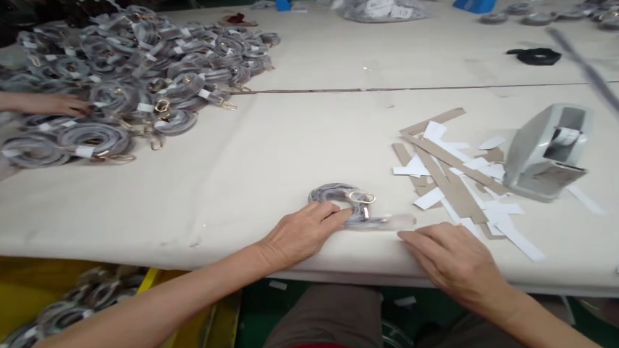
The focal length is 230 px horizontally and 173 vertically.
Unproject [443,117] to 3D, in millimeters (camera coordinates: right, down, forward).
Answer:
(307, -171, 493)

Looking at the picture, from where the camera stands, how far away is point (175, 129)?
574 millimetres

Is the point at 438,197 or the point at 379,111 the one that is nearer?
the point at 438,197

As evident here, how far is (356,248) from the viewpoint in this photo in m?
0.363

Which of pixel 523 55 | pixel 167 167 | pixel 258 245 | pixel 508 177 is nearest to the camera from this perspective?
pixel 258 245

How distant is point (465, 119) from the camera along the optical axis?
1.583 ft

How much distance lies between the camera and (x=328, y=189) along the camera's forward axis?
395 mm

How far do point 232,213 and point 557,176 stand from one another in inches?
19.59

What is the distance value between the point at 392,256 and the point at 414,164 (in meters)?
0.210

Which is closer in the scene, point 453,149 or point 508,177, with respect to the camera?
point 508,177

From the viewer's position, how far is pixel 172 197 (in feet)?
1.513

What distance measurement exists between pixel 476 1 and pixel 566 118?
1.063 m

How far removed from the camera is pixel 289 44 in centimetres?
87.4

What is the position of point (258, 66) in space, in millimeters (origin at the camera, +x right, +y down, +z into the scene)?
(-166, -471, 728)

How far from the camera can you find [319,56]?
2.527 feet

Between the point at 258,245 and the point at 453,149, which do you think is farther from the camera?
the point at 453,149

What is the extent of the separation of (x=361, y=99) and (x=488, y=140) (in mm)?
321

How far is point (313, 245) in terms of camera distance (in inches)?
13.19

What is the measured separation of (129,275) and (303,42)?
128.0 cm

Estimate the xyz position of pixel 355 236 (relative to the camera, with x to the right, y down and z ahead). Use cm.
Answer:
(7.0, 12.0, 36.0)

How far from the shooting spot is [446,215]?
364 millimetres

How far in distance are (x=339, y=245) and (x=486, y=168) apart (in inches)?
12.40

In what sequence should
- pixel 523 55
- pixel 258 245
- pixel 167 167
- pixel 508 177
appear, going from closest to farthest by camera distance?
pixel 258 245 → pixel 508 177 → pixel 167 167 → pixel 523 55
